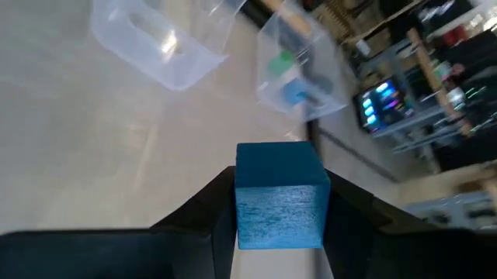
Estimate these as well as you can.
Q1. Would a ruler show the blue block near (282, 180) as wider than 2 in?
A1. No

